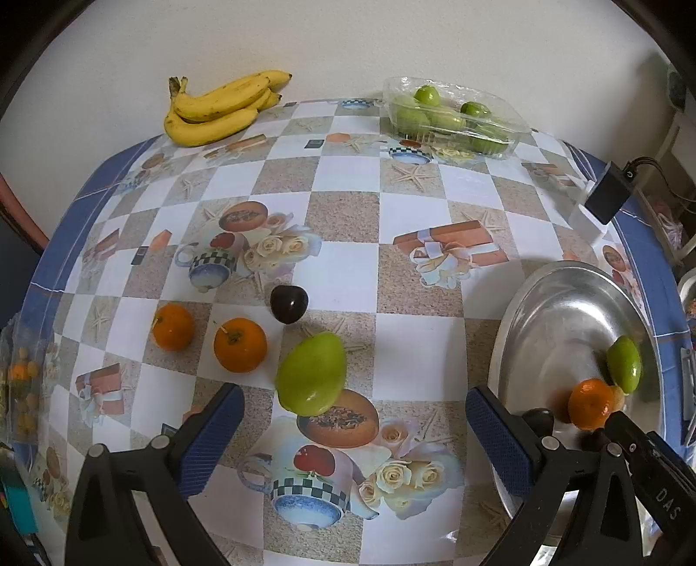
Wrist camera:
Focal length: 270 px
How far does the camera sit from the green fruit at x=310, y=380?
0.140 m.
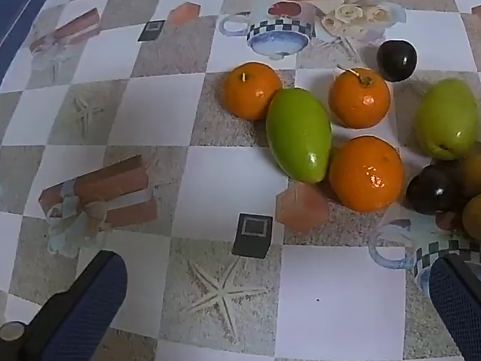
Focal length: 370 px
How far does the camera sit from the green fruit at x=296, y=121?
0.191 m.
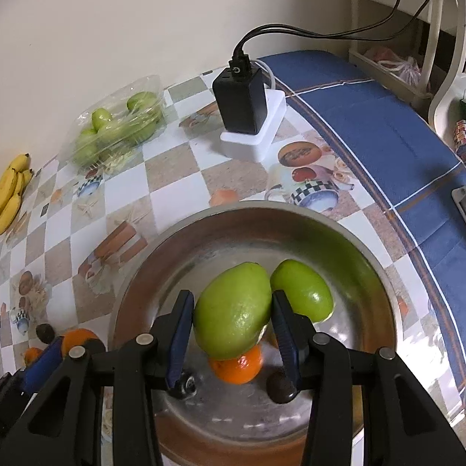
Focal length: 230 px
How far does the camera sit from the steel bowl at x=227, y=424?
0.144 m.
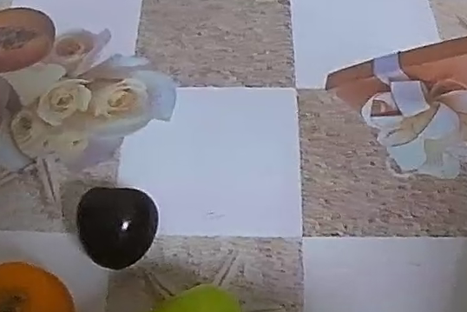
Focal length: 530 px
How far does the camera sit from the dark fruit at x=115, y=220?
0.164 m.
